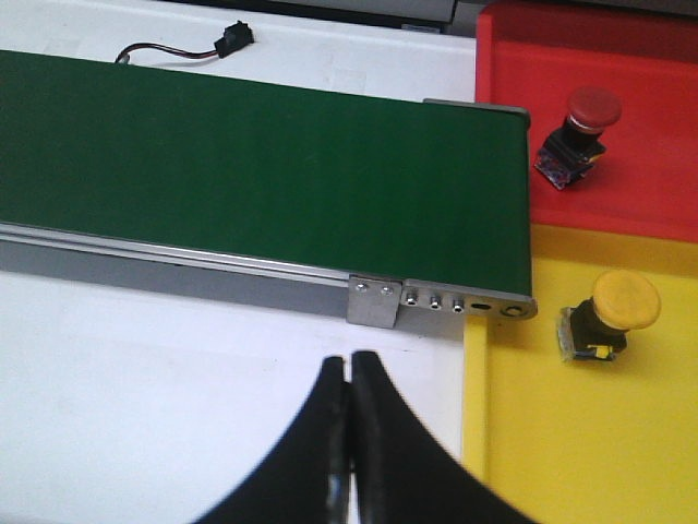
Measured from the camera, the red tray @ column 645, row 165 is 45.7 cm away.
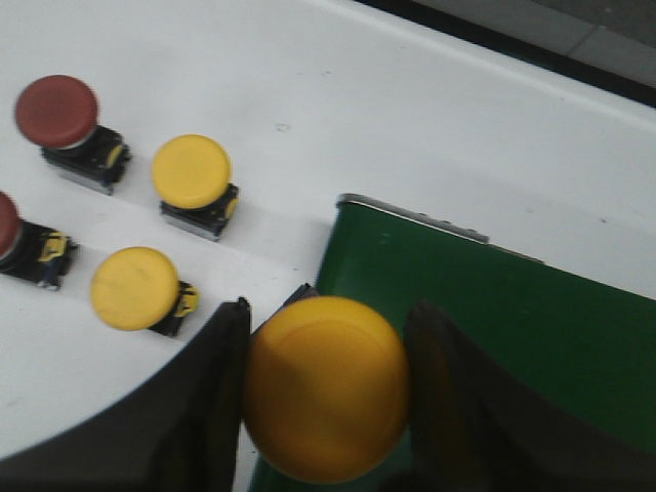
Measured from the camera, the point at column 27, row 100 is 24.7 cm away.
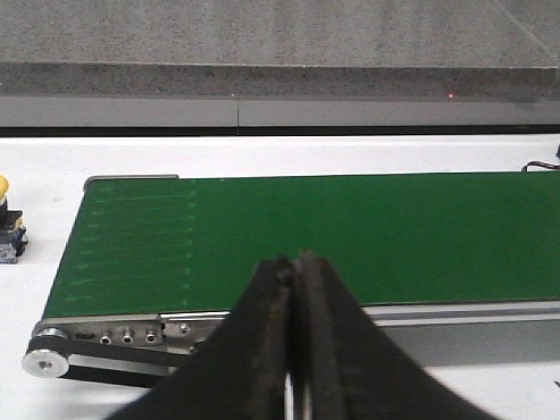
Measured from the camera, the point at column 17, row 245 is 50.4 cm away.
